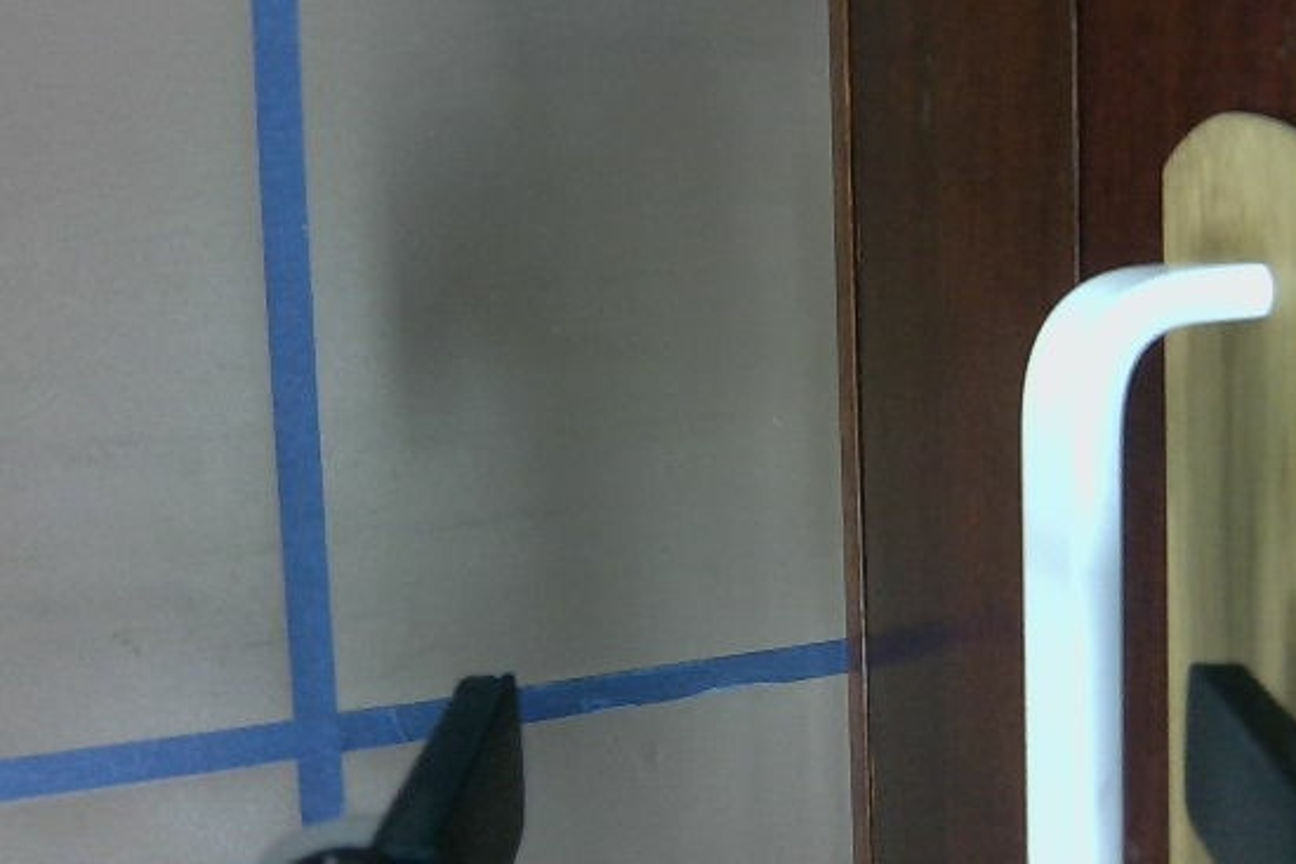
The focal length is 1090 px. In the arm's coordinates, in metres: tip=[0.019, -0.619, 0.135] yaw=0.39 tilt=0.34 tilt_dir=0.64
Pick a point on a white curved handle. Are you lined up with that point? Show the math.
White curved handle: at (1073, 561)
Where the gripper would land: (643, 506)
Error right in the picture ≈ 0.023 m
Error up in the picture ≈ 0.023 m (measured in the arm's xy plane; from this camera angle, the point appears below the landing spot)
Picture right, in the arm's axes = (cos(yaw), sin(yaw)) = (cos(0.39), sin(0.39)) = (0.925, 0.380)
Picture up, in the arm's axes = (-sin(yaw), cos(yaw)) = (-0.380, 0.925)
Move = error right × picture right + error up × picture up = 0.023 × (0.925, 0.380) + 0.023 × (-0.380, 0.925) = (0.013, 0.030) m
New position = tip + move = (0.019, -0.619) + (0.013, 0.030) = (0.032, -0.589) m
Distance to move = √(0.013² + 0.030²) = 0.033 m
Lined up (within 0.02 m)? 0.033 ≥ 0.02, so no
